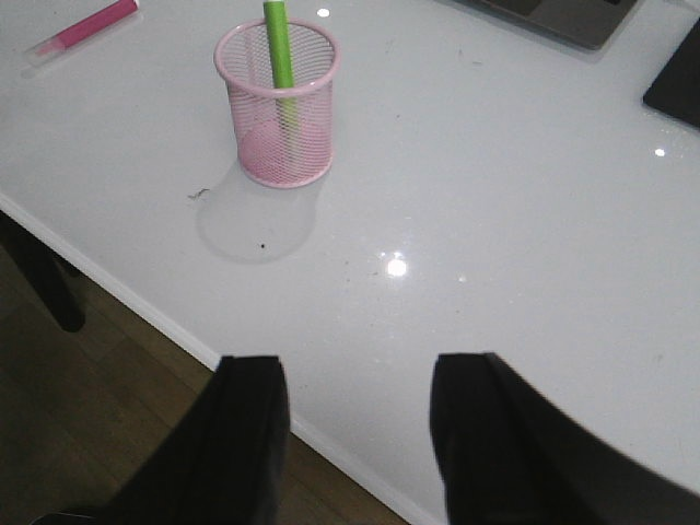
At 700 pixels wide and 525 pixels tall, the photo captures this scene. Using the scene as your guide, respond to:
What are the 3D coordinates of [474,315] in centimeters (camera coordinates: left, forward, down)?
(-9.0, 38.1, 4.6)

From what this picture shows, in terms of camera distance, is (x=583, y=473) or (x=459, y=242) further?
(x=459, y=242)

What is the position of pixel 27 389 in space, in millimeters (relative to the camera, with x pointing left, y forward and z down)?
(680, 1160, 299)

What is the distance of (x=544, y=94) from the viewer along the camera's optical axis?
0.520m

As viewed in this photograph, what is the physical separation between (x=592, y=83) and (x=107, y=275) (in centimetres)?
47.1

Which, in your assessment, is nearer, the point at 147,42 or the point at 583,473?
the point at 583,473

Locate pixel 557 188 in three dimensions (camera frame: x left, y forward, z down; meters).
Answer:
(-0.176, 0.452, -0.051)

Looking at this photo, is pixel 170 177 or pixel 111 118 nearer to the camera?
pixel 170 177

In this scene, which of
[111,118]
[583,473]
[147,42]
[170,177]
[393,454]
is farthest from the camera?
[147,42]

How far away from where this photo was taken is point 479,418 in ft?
0.296

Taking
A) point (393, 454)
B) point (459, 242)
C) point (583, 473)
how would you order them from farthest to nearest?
point (459, 242), point (393, 454), point (583, 473)

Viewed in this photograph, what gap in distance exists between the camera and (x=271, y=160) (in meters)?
0.418

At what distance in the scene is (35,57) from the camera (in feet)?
1.725

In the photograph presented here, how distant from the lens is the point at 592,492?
0.069 m

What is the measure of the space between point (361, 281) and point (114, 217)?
19.9cm

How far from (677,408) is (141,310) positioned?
0.360 meters

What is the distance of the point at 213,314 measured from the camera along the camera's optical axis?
37.5 centimetres

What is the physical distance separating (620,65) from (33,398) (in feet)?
4.016

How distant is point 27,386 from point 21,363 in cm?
6.0

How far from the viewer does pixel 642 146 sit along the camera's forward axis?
1.587 feet

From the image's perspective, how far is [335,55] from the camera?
15.05 inches

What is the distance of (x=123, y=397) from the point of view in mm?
1156

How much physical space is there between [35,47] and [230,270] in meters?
0.328
